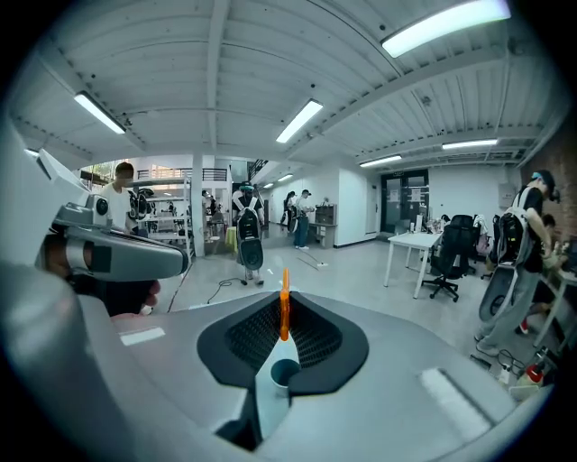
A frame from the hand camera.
1. Depth to the spot at pixel column 197, row 169, please.
A. 6.0 ft
B. 9.8 ft
C. 15.9 ft
B
2. Give the depth of the spot at pixel column 209, row 141 relative to the camera.
A. 4.9 ft
B. 9.3 ft
B
3. The spot at pixel column 251, row 286 from the spot at pixel column 209, row 141, distance?
A. 5.9 ft
B. 11.5 ft
C. 22.4 ft
B
4. How far is the spot at pixel column 197, row 169 away from the spot at pixel column 416, row 237?
A. 15.9 ft
B. 30.8 ft
A
5. Give me the direct distance from the spot at pixel column 355, row 210 to the spot at pixel column 393, row 167.
A. 6.7 ft
B. 2.6 ft
C. 4.1 ft
D. 1.6 ft
A
6. camera distance: the spot at pixel column 355, row 210 less than the spot at pixel column 251, row 286?
A. Yes
B. No
B
